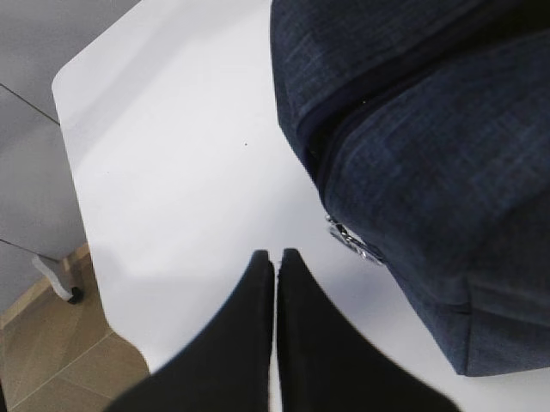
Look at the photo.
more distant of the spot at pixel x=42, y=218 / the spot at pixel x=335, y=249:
The spot at pixel x=42, y=218
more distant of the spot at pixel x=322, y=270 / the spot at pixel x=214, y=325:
The spot at pixel x=322, y=270
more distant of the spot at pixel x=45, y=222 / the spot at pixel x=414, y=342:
The spot at pixel x=45, y=222
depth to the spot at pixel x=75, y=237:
1210 millimetres
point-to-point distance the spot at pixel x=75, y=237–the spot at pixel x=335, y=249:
1115 millimetres
